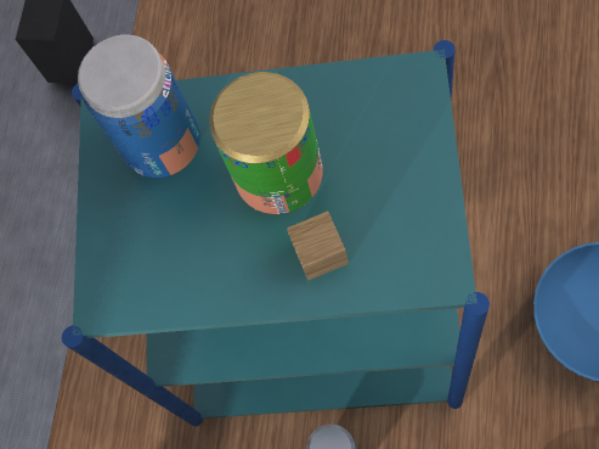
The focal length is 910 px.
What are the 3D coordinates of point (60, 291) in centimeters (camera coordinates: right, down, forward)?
(-52.8, 14.8, 199.2)

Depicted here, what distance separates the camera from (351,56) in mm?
1300

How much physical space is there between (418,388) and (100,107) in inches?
24.09

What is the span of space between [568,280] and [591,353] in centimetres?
9.2

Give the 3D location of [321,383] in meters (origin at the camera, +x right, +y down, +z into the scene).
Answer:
(0.027, 0.198, 1.132)

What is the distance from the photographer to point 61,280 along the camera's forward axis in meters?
2.001

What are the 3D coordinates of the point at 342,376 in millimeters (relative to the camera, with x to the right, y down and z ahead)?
(53, 189, 1132)

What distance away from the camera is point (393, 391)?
1118mm

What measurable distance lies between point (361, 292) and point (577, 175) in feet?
1.926

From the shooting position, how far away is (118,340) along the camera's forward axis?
1.194 m

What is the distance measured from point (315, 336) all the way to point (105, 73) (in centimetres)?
38.2

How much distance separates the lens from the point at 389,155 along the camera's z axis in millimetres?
753

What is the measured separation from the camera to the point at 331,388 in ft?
3.702

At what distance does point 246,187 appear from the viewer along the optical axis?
703mm

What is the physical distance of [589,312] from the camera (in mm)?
1129

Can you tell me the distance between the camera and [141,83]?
2.167 ft

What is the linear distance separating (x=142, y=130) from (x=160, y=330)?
162mm
